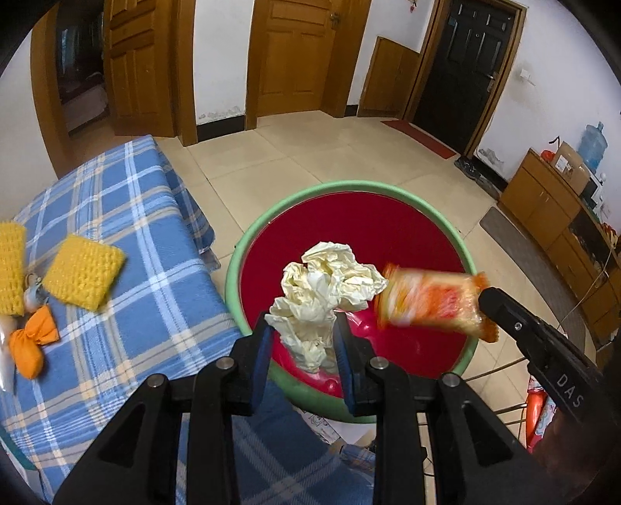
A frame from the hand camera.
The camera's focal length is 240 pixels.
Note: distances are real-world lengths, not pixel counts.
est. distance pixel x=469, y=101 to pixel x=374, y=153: 145.8 cm
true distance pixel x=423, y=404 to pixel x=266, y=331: 7.0 cm
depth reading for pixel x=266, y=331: 9.9 cm
